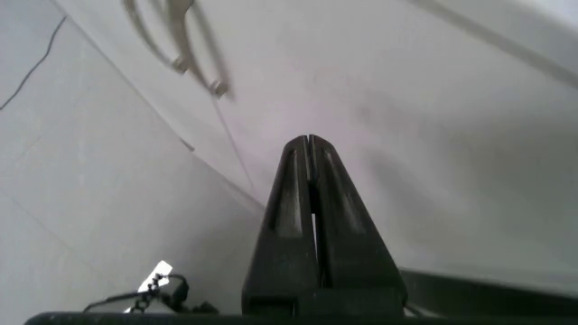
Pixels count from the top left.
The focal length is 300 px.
Question: Give the 3D distance separating the spot at pixel (165, 255) and the spot at pixel (26, 66).
Answer: 84.1 centimetres.

Question: Give the 3D distance separating the spot at pixel (79, 153) and the spot at pixel (59, 267).
Answer: 34.1 centimetres.

Question: Give the 3D distance separating the spot at pixel (99, 192) and the spot at pixel (167, 199).
Answer: 21.6 centimetres.

Question: Which one's further back, the spot at pixel (26, 66) or the spot at pixel (165, 255)?
Answer: The spot at pixel (26, 66).

Question: the depth at the spot at pixel (167, 199)?
Answer: 86.2 centimetres.

